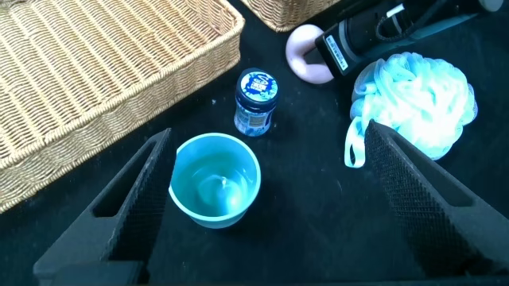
### Please state how far the black cloth at (x=328, y=238) has to travel left/right, up/down and forward/back, in directions relative to the camera, to get to the teal cup at (x=216, y=178).
12.9 cm to the left, then 6.8 cm up, then 1.1 cm forward.

### Does the small blue-lidded jar exceed the width that fits between gripper fingers opened to 7.2 cm?
Nope.

### Which way across the photo must the black cloth at (x=328, y=238) be dragged so that it reaches the wicker basket at (x=105, y=59)? Answer right or left.
Left.

### Should the black cloth at (x=328, y=238) go down or up in the frame in order to reach the wicker basket at (x=105, y=59)?
Up.

### Relative to the small blue-lidded jar at (x=257, y=94), where is the black cloth at (x=328, y=238) along the camera's left/right, up/down and forward/back axes?
8.2 cm to the right, then 16.1 cm down, then 1.7 cm forward.

